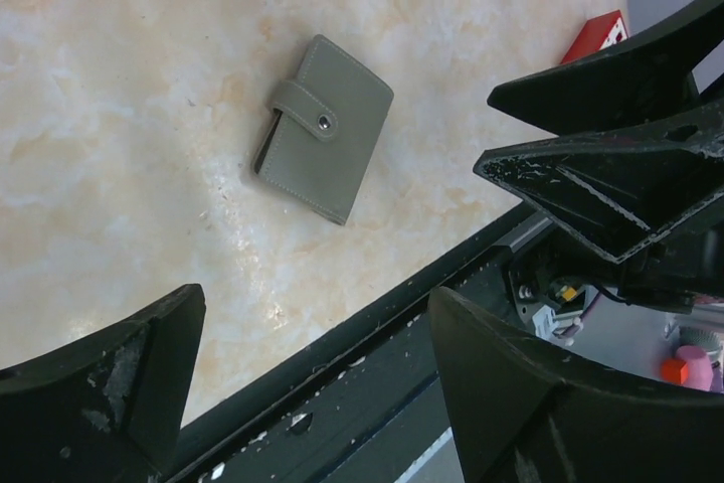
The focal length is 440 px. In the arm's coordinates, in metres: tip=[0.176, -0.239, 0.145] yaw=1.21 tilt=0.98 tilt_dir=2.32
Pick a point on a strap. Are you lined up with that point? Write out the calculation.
Strap: at (295, 101)
Spot straight below the gripper: (191, 267)
Offset right in the picture ≈ 0.058 m
Offset up in the picture ≈ 0.102 m
Picture right, in the arm's axes = (cos(yaw), sin(yaw)) = (cos(1.21), sin(1.21)) = (0.353, 0.936)
Picture up, in the arm's axes = (-sin(yaw), cos(yaw)) = (-0.936, 0.353)
Move = offset right × picture right + offset up × picture up = 0.058 × (0.353, 0.936) + 0.102 × (-0.936, 0.353) = (-0.075, 0.090) m
New position = tip + move = (0.176, -0.239) + (-0.075, 0.090) = (0.101, -0.149) m
Length of the move = √((-0.075)² + 0.090²) = 0.117 m
Lined up (within 0.02 m)? 0.117 ≥ 0.02, so no
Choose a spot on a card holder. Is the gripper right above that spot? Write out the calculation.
Card holder: at (331, 103)
Spot straight below the gripper: (191, 267)
Offset right in the picture ≈ 0.085 m
Offset up in the picture ≈ 0.105 m
Picture right, in the arm's axes = (cos(yaw), sin(yaw)) = (cos(1.21), sin(1.21)) = (0.353, 0.936)
Picture up, in the arm's axes = (-sin(yaw), cos(yaw)) = (-0.936, 0.353)
Move = offset right × picture right + offset up × picture up = 0.085 × (0.353, 0.936) + 0.105 × (-0.936, 0.353) = (-0.068, 0.117) m
New position = tip + move = (0.176, -0.239) + (-0.068, 0.117) = (0.108, -0.122) m
Length of the move = √((-0.068)² + 0.117²) = 0.135 m
Lined up (within 0.02 m)? 0.135 ≥ 0.02, so no
